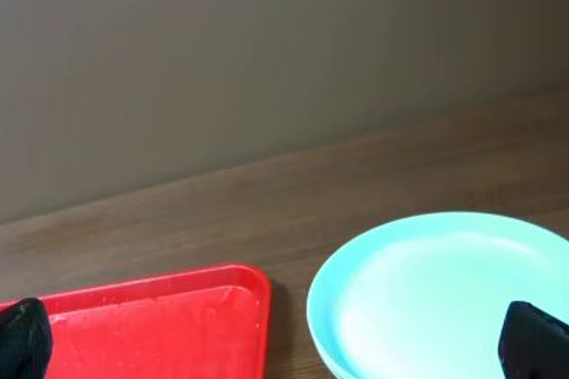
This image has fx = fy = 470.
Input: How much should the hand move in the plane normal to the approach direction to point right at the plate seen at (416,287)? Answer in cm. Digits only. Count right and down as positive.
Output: (10.3, 16.6)
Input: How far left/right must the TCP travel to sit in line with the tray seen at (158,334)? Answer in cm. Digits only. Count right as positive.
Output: -9.6
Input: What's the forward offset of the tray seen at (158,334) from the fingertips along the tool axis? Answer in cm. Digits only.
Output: 21.0
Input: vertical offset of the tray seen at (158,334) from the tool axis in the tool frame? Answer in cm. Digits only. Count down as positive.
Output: 22.2
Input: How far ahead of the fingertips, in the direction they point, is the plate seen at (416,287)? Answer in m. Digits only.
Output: 0.204
